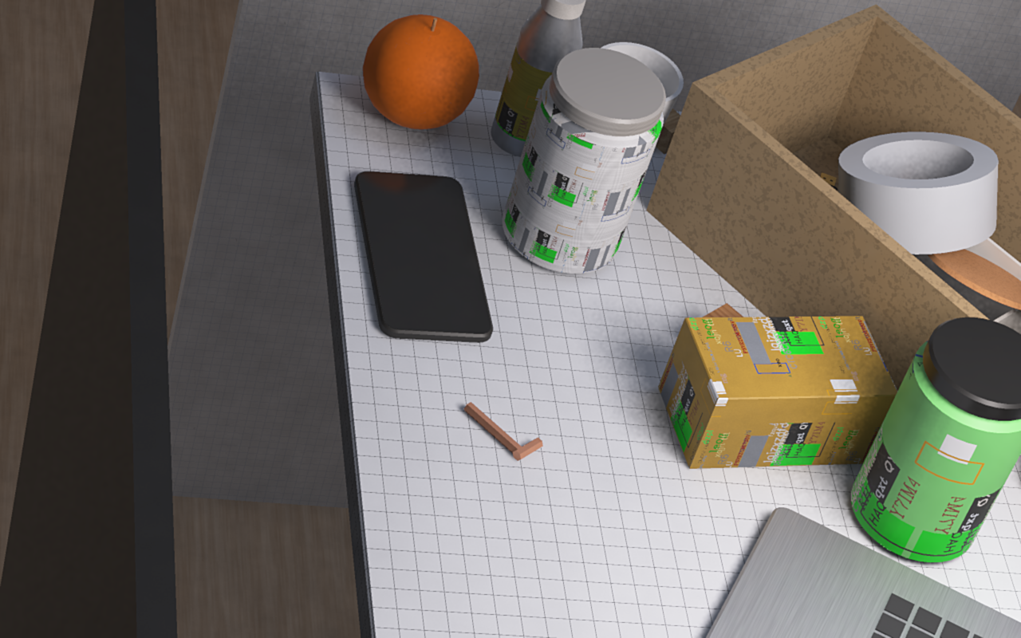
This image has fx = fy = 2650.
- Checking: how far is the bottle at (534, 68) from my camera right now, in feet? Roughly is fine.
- 6 feet.
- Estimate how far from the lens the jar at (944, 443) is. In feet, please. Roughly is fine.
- 5 feet or so.
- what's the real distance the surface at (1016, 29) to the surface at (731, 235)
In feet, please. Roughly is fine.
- 2 feet or so.
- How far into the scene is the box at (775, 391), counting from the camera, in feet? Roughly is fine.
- I'd estimate 6 feet.
